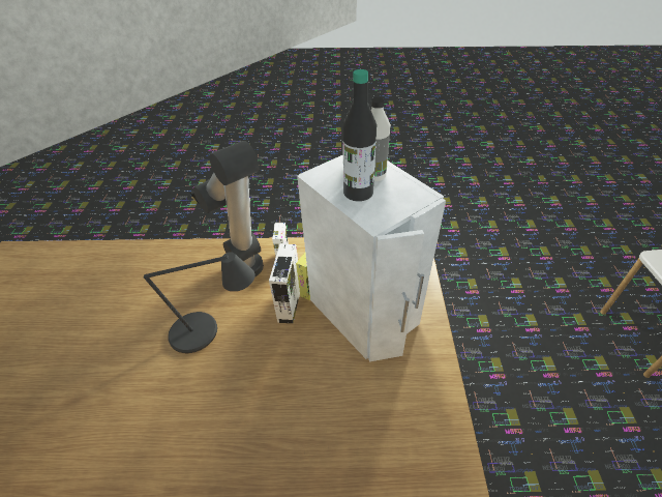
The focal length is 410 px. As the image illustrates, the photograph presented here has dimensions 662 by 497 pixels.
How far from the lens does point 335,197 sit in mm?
1023

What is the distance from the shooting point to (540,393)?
1.90 m

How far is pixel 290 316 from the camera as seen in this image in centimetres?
137.4

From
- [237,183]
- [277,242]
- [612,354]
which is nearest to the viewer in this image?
[237,183]

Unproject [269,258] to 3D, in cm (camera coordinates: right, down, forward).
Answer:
(-24.4, 3.9, 163.0)

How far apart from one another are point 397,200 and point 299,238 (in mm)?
763

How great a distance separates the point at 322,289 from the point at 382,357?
0.29 metres

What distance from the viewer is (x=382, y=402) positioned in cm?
119.7

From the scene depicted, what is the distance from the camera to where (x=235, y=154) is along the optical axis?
3.670ft

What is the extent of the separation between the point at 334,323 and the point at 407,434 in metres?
0.41

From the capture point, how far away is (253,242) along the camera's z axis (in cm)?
149.0

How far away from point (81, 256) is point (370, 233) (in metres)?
1.32

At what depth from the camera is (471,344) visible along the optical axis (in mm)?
2100

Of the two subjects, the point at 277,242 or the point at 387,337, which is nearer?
the point at 387,337

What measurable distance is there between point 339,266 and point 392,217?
24.6 centimetres

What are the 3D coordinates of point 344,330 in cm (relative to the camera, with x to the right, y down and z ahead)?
(4.6, 26.9, 133.1)

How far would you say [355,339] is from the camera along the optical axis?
4.234ft

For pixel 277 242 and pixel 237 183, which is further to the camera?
pixel 277 242

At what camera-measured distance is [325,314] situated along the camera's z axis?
55.58 inches

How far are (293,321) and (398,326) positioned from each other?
1.310 ft

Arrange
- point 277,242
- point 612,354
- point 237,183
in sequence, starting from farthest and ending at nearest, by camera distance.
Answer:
point 612,354 > point 277,242 > point 237,183

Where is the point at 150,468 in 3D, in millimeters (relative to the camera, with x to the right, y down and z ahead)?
(-477, 581, 1097)

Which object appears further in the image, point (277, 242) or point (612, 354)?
point (612, 354)
